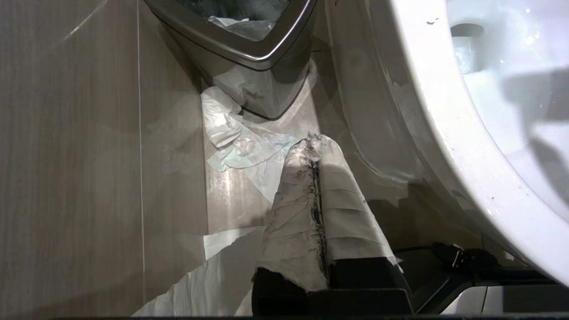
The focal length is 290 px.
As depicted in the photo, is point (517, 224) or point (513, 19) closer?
point (517, 224)

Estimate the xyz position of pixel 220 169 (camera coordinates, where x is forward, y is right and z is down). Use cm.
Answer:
(65.3, -14.4, 1.5)

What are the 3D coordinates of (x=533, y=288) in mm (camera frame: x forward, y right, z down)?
(378, 326, 167)

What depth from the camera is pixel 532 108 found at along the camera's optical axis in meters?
0.395

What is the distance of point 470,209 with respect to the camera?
250mm

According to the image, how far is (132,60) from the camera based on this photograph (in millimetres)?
391

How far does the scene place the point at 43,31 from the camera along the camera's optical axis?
0.251 metres

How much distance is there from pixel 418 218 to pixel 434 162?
0.422 metres

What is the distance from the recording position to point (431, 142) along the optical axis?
254mm

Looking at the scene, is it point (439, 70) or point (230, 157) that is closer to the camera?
point (439, 70)

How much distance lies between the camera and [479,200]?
234mm

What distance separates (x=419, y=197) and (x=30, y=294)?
0.647 metres

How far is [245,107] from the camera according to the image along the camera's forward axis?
0.645 metres

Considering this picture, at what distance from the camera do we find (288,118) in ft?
2.200

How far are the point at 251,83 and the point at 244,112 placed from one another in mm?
181

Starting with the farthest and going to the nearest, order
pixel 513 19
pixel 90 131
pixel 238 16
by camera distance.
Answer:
pixel 238 16
pixel 513 19
pixel 90 131

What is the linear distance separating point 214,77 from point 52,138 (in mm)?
334

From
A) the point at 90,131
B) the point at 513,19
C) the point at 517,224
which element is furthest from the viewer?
the point at 513,19

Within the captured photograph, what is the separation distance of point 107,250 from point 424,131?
0.344 meters

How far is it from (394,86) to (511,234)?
0.160 m

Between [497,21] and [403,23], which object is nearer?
[403,23]

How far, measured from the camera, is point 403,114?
28.0 cm

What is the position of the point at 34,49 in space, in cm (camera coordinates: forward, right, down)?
(24.1, -20.8, -9.3)
